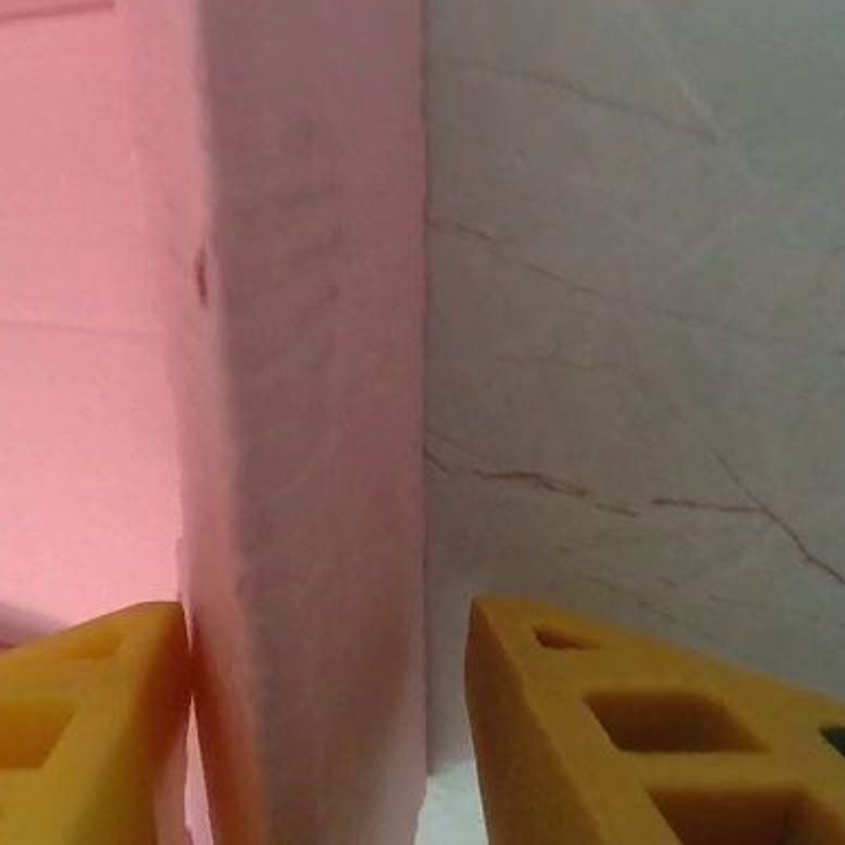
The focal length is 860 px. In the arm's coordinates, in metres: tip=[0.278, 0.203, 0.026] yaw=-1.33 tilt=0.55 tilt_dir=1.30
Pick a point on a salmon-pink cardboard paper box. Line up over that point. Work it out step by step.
Salmon-pink cardboard paper box: pixel (24, 111)
Going straight down, the gripper lands at: (325, 648)
Error right in the picture ≈ -0.053 m
Error up in the picture ≈ 0.059 m
Picture right, in the arm's axes = (cos(yaw), sin(yaw)) = (cos(-1.33), sin(-1.33)) = (0.238, -0.971)
Picture up, in the arm's axes = (-sin(yaw), cos(yaw)) = (0.971, 0.238)
Move = error right × picture right + error up × picture up = -0.053 × (0.238, -0.971) + 0.059 × (0.971, 0.238) = (0.045, 0.066) m
New position = tip + move = (0.278, 0.203) + (0.045, 0.066) = (0.323, 0.269) m
Distance to move = √(0.045² + 0.066²) = 0.080 m
Already lined up (within 0.02 m)? 0.080 ≥ 0.02, so no
